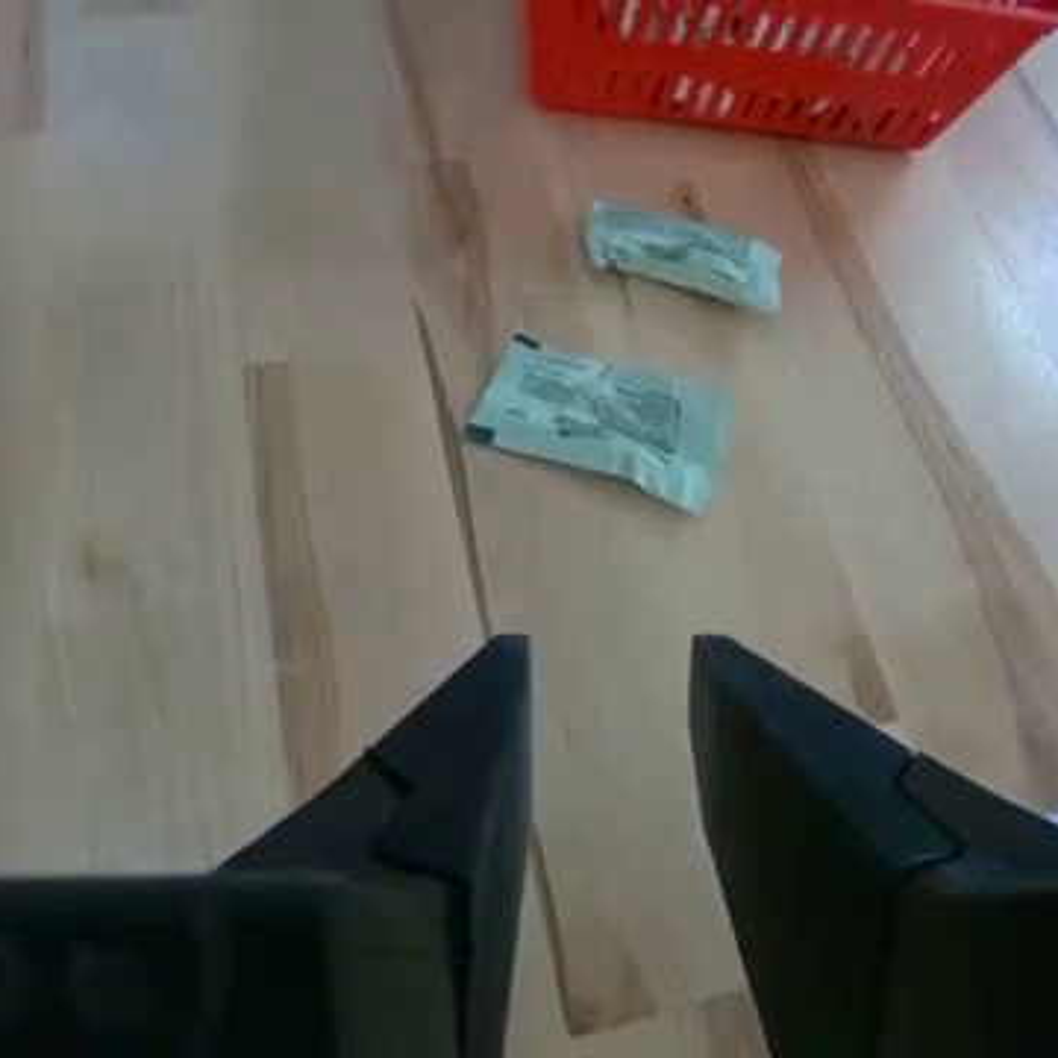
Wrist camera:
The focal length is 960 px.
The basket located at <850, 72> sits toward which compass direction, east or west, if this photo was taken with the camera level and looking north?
east
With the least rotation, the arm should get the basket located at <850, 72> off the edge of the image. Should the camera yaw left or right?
left
